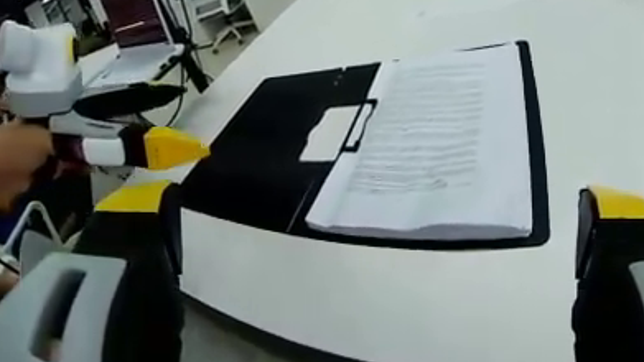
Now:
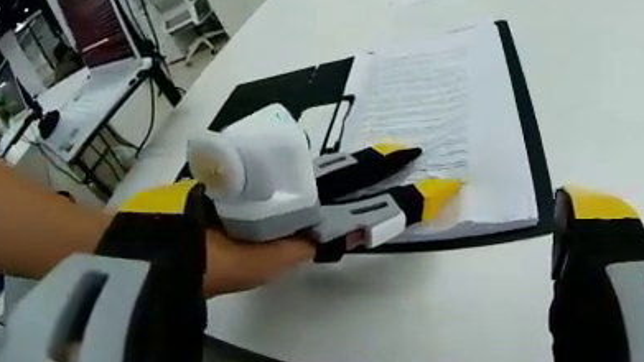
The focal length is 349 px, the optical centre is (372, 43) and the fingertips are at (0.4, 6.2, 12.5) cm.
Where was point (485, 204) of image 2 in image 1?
[487, 212]
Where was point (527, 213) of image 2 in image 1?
[523, 223]
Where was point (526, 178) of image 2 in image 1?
[526, 192]
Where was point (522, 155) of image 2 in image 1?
[526, 170]
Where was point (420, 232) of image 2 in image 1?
[426, 232]
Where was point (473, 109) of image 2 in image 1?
[486, 122]
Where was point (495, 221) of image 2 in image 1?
[495, 227]
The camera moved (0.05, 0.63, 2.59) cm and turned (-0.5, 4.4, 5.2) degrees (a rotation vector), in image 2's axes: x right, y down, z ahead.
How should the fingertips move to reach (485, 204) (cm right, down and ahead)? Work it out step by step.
Same point in image 1: (487, 212)
Lens distortion: too large to triangulate
Estimated depth ~ 24.0 cm
Right of the camera ~ 8.7 cm
Down from the camera ~ 12.6 cm
Offset = (right, down, depth) - fingertips = (8.7, 12.6, 24.0) - (0.4, 6.2, 12.5) = (8.3, 6.4, 11.5) cm
Is that point where the fingertips would close? no
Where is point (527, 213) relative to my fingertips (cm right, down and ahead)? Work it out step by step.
Same point in image 1: (523, 223)
Lens distortion: too large to triangulate
Estimated depth ~ 21.9 cm
Right of the camera ~ 11.6 cm
Down from the camera ~ 12.7 cm
Offset = (right, down, depth) - fingertips = (11.6, 12.7, 21.9) - (0.4, 6.2, 12.5) = (11.2, 6.5, 9.4) cm
Is that point where the fingertips would close? no
